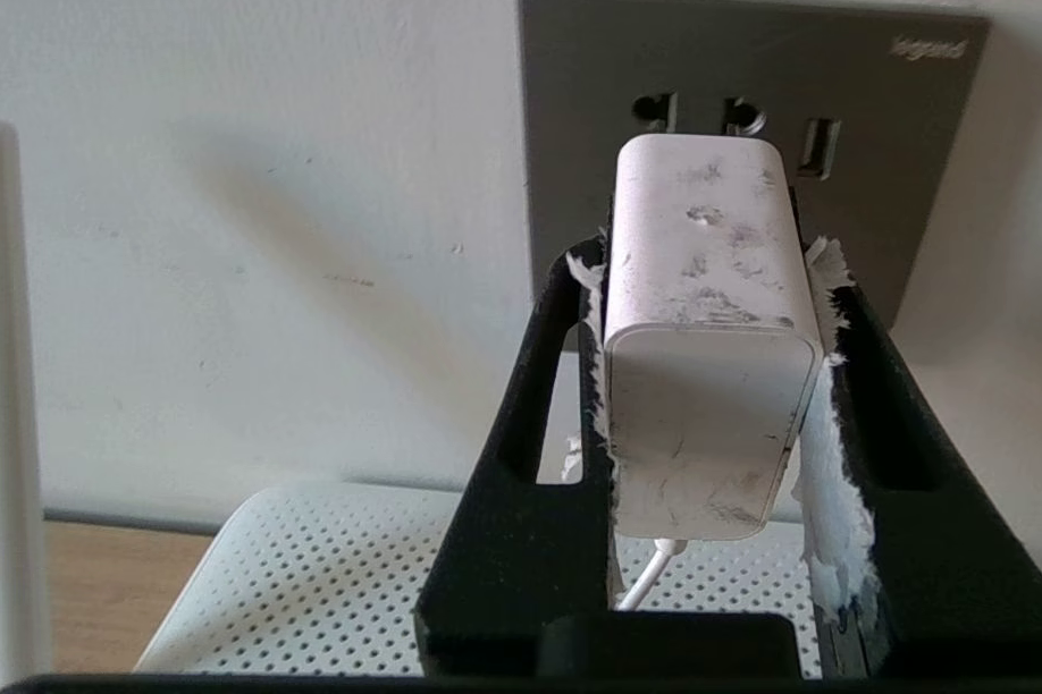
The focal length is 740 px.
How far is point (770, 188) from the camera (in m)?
0.118
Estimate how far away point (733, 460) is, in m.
0.113
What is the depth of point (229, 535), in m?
0.227
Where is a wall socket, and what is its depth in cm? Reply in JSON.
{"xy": [870, 138], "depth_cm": 15.9}
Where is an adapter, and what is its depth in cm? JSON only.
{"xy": [705, 331], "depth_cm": 9.6}
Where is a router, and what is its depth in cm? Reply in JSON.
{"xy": [291, 582], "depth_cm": 21.6}
